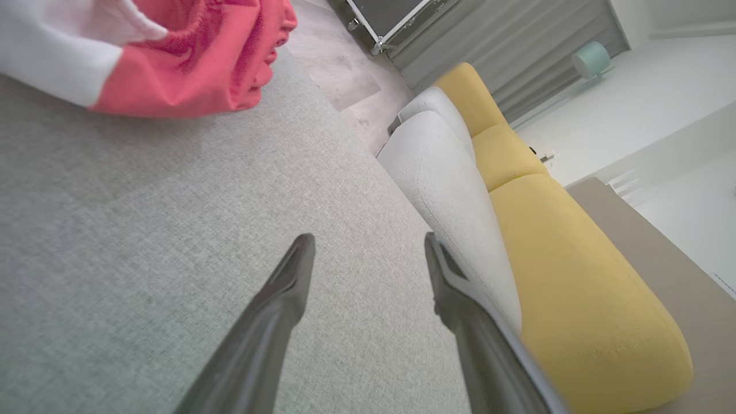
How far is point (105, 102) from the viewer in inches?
4.21

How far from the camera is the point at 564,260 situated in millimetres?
952

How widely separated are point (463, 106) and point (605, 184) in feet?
4.64

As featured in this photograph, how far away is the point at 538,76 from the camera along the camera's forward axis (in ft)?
10.05

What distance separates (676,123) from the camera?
59.83 inches

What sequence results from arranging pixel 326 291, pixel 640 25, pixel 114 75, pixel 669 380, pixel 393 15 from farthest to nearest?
1. pixel 640 25
2. pixel 393 15
3. pixel 669 380
4. pixel 326 291
5. pixel 114 75

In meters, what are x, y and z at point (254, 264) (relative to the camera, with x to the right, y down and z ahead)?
(-0.067, 0.026, 0.166)

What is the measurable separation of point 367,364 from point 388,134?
5.661 feet

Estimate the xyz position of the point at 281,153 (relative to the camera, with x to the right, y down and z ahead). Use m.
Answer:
(-0.071, -0.055, 0.232)

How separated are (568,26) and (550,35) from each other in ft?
0.60

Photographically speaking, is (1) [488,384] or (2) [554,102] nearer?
(1) [488,384]

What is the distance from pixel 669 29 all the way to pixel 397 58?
260.8 cm

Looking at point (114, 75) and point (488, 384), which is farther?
point (114, 75)

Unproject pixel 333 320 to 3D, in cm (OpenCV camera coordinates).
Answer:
(-2.3, 6.8, 19.1)

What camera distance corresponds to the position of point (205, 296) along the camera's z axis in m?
0.14

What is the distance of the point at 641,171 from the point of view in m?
1.60

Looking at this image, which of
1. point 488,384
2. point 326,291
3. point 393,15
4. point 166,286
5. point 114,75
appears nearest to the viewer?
point 488,384

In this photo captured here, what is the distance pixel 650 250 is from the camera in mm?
1102

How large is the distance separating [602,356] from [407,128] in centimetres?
103.6

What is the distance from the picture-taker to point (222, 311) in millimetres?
142

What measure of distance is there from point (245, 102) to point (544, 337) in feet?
3.06

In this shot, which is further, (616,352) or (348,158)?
(616,352)

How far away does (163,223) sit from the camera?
139mm
